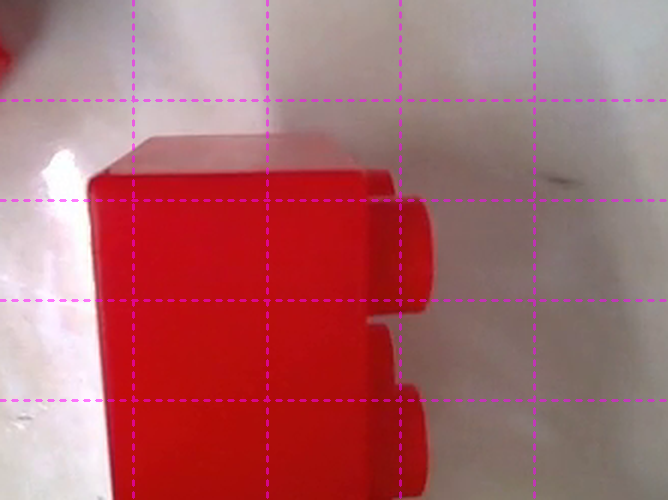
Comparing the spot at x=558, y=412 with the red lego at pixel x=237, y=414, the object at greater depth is the spot at x=558, y=412.
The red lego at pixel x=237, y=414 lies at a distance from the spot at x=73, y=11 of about 2.7 inches.
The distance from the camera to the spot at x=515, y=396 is 4.2 inches.
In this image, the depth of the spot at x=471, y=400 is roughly 4.2 inches.
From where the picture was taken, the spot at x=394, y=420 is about 2.7 inches away.
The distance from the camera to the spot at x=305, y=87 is 4.0 inches.
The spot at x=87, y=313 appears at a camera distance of 4.3 inches.
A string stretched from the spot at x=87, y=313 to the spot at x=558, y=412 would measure 2.6 inches.
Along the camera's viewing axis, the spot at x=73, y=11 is 4.0 inches out.
